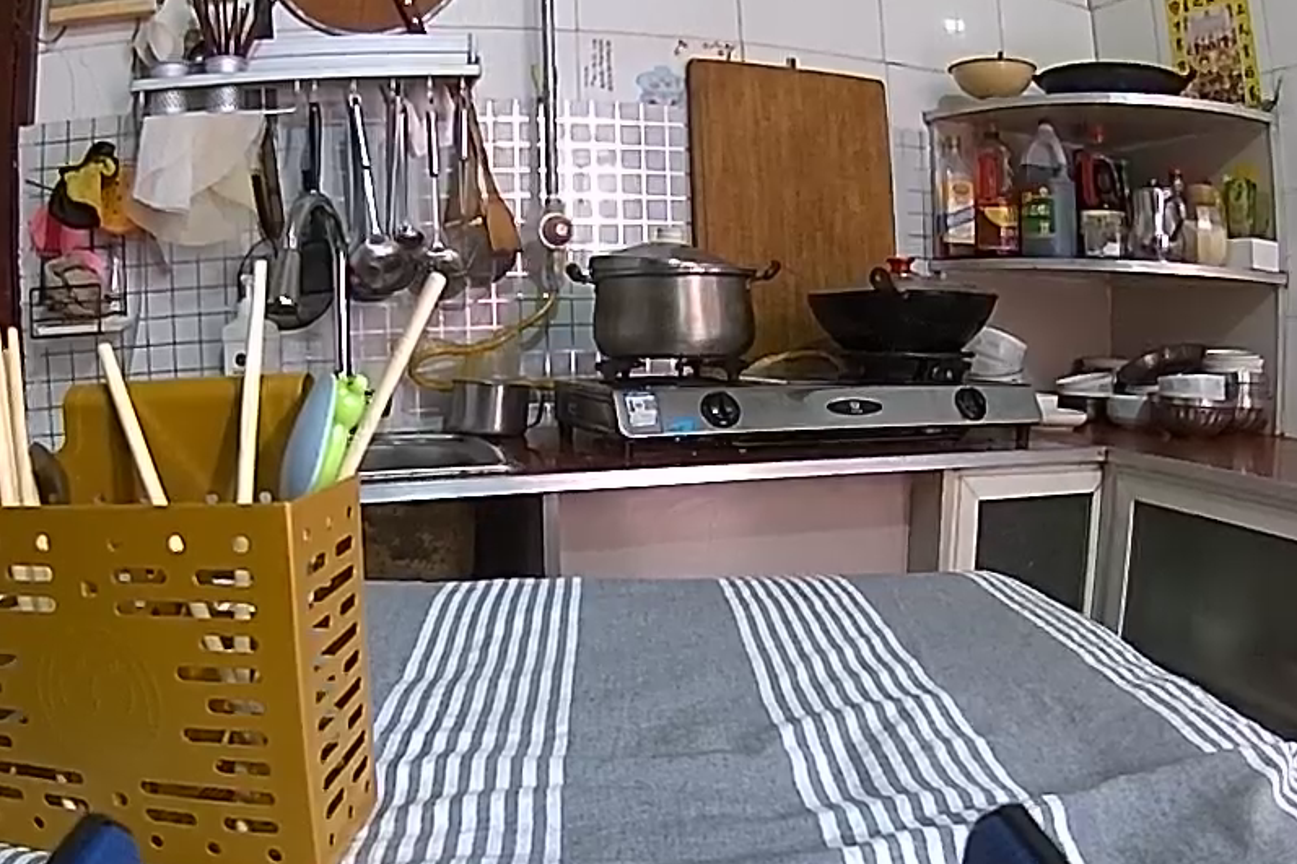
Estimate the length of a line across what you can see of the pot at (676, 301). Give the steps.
True span ≈ 23.5 cm
Opposite edges: (593, 311), (752, 301)
Span in pixels = √((752 − 593)² + (311 − 301)²) = 159 px
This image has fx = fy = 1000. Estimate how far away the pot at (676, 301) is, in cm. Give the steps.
Distance from the camera = focal length × true span ÷ span in pixels = 1000 × 23.5 ÷ 159 = 147.8 cm
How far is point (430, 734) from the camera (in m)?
0.431
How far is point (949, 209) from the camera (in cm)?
184.9
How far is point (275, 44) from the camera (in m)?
1.529
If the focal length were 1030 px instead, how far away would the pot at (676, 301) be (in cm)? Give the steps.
Distance from the camera = focal length × true span ÷ span in pixels = 1030 × 23.5 ÷ 159 = 152.2 cm
